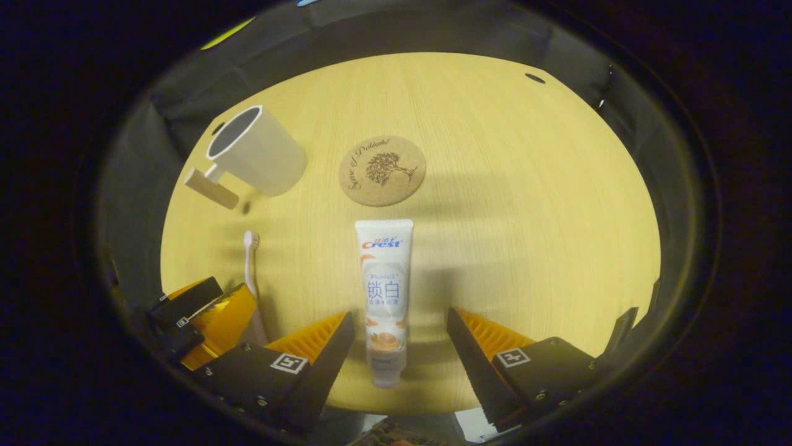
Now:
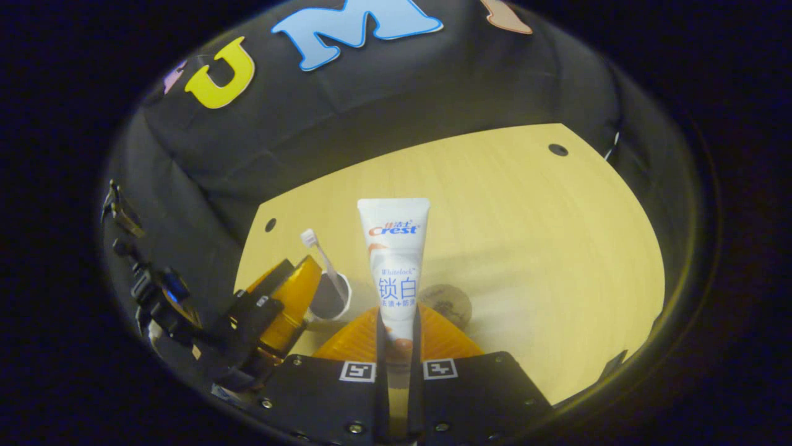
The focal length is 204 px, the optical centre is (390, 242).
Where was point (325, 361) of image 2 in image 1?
on the gripper
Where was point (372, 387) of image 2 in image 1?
on the gripper
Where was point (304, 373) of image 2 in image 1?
on the gripper
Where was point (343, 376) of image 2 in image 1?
on the gripper
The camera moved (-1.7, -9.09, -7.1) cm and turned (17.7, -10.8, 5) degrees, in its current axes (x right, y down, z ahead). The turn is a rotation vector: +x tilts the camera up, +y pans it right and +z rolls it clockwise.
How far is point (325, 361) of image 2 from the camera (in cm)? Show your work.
In image 1: it moves with the camera, so can't triangulate
Estimated depth ~ 7.2 cm
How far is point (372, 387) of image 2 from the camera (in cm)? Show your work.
In image 1: it moves with the camera, so can't triangulate
Estimated depth ~ 5.8 cm
